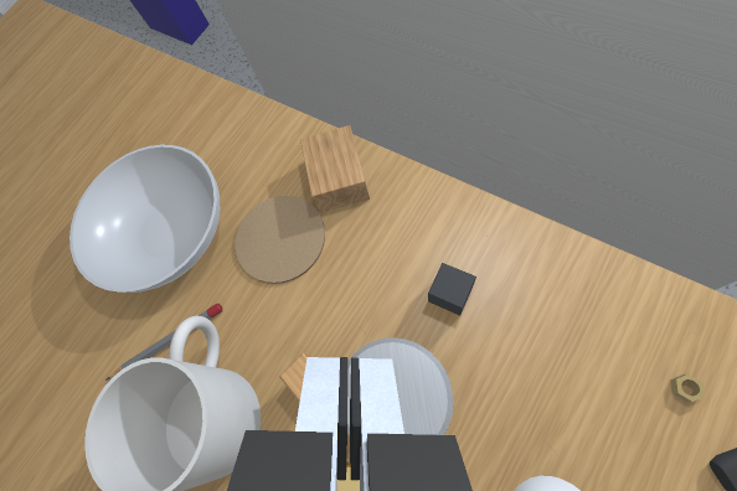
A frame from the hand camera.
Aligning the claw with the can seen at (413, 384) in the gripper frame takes 4.8 cm to the right and 11.0 cm down.
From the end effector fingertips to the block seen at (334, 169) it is 27.2 cm.
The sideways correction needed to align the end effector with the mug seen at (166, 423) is 15.6 cm to the left.
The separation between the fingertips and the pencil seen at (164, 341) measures 30.2 cm.
